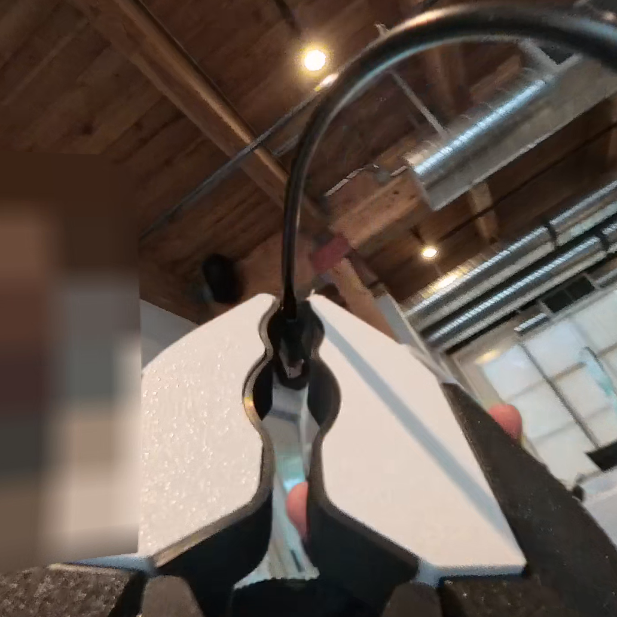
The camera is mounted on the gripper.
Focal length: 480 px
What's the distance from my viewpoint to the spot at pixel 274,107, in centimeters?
307.1 cm.
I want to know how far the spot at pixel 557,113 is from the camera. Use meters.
2.875 m.
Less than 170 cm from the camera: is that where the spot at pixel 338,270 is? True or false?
False.
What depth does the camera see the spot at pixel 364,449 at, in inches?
3.2 in.
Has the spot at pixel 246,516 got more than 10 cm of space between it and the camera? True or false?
False.
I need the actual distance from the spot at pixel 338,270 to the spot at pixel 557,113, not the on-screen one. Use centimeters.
166.7 cm.
